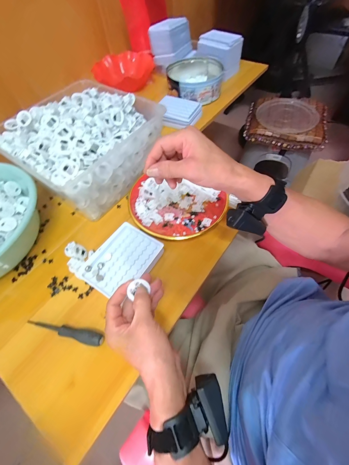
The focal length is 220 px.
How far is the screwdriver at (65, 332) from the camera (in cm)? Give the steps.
Edge pixels: (28, 323), (104, 336)
True span across the line of sight ≈ 13.1 cm
Span in the image = √((104 − 28)² + (336 − 323)²) = 77 px
Distance = focal length × true span ÷ span in the image = 220 × 13.1 ÷ 77 = 37.4 cm
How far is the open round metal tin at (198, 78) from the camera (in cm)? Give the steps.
Edge pixels: (166, 74), (223, 74)
True span across the line of sight ≈ 20.0 cm
Span in the image = 223 − 166 = 57 px
Distance = focal length × true span ÷ span in the image = 220 × 20.0 ÷ 57 = 77.2 cm
